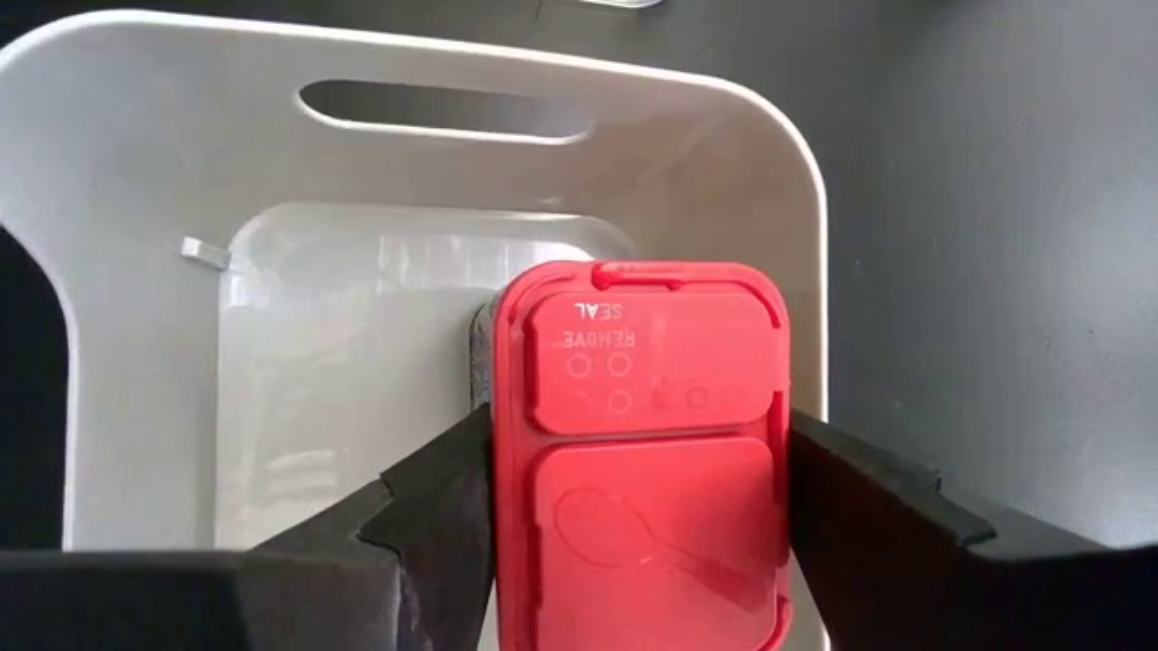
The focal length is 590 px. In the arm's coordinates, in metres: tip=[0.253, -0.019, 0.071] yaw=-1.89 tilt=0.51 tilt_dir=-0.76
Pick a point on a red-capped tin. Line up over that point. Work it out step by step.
Red-capped tin: at (645, 451)
Spot straight below the gripper: (650, 430)
Gap right in the image ≈ -0.008 m
Gap up in the image ≈ -0.002 m
Image right, in the arm's axes = (cos(yaw), sin(yaw)) = (cos(-1.89), sin(-1.89)) = (-0.314, -0.949)
Image up, in the arm's axes = (-sin(yaw), cos(yaw)) = (0.949, -0.314)
Move = gap right × image right + gap up × image up = -0.008 × (-0.314, -0.949) + (-0.002) × (0.949, -0.314) = (0.001, 0.008) m
Goal = tip + move = (0.253, -0.019) + (0.001, 0.008) = (0.254, -0.011) m
Length of the move = √(0.001² + 0.008²) = 0.008 m
Lined up already (within 0.02 m)? 0.008 < 0.02, so yes
